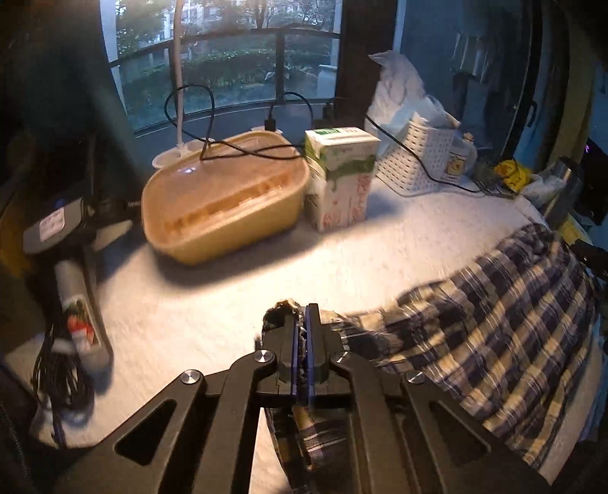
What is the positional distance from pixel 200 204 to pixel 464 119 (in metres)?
2.071

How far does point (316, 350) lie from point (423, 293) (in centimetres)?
15.1

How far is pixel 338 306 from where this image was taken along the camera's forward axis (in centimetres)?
20.1

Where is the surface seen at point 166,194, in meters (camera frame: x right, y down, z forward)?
(-0.132, -0.055, 0.196)

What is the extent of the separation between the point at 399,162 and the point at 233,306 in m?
0.285

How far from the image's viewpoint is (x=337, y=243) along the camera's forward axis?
251mm

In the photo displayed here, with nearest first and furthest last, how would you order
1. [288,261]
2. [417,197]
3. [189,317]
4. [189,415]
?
[189,415] → [189,317] → [288,261] → [417,197]

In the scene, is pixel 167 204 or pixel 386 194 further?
pixel 386 194

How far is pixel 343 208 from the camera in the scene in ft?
0.816

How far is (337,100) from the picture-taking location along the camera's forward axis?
0.356 m

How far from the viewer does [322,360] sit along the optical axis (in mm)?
76

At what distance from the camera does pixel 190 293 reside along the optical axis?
19.9 centimetres

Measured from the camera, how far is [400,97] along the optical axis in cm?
26.7

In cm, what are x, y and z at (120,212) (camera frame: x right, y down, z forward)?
(-17.6, -3.7, 17.6)

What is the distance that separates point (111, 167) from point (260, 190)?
0.558 ft

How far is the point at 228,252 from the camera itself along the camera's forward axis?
0.227 m

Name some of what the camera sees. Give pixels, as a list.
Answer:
- plaid pants (505, 334)

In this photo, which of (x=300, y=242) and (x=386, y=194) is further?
(x=386, y=194)
